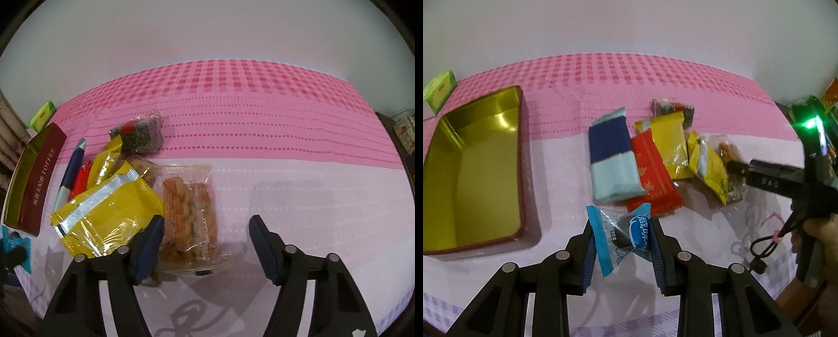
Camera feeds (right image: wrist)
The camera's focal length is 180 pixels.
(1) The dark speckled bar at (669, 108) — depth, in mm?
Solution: 251 millimetres
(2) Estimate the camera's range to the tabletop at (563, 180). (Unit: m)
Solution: 0.208 metres
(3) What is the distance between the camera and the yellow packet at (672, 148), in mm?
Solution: 225 millimetres
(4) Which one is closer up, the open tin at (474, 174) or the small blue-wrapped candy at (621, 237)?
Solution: the small blue-wrapped candy
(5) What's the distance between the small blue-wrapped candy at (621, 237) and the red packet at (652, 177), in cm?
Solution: 10.6 centimetres
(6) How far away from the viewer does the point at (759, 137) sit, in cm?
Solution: 32.4 centimetres
